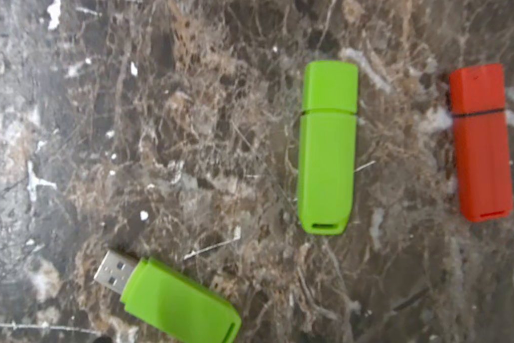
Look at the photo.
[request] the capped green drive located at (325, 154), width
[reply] 2.1 centimetres wide.
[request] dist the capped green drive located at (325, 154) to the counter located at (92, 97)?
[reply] About 8.8 centimetres apart.
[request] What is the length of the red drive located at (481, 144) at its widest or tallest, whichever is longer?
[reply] That's around 5.5 centimetres.
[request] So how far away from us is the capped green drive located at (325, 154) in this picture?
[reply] Roughly 12.2 centimetres.
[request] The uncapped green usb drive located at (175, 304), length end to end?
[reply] About 5.6 centimetres, I think.
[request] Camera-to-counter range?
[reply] Roughly 12.5 centimetres.
